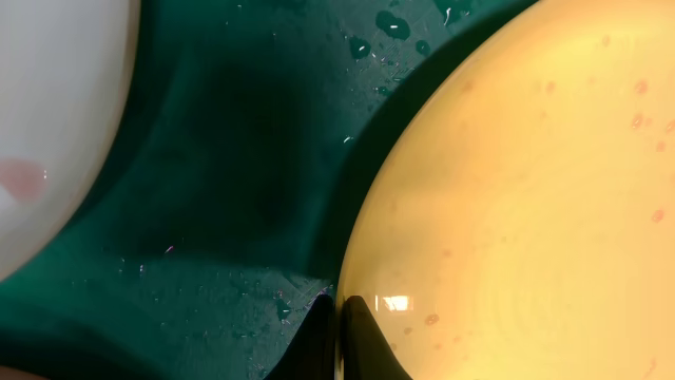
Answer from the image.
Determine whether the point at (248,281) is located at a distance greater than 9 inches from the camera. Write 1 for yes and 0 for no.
0
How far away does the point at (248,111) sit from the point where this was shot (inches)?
3.6 inches
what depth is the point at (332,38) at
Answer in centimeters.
8.8 centimeters
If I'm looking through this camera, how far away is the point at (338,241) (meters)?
0.104 meters
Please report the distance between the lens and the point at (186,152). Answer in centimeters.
9.3 centimeters
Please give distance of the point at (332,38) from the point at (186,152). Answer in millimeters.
50 millimeters
